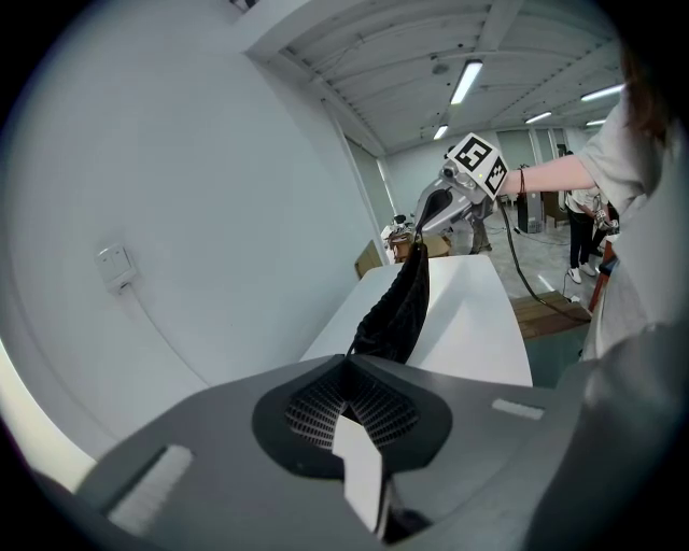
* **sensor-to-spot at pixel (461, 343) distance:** 32.8 cm
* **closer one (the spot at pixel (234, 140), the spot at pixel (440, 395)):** The spot at pixel (440, 395)
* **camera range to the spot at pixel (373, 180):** 333.0 cm
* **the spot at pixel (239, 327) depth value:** 44.6 cm
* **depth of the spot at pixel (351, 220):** 135.1 cm
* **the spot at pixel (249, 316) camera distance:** 48.4 cm
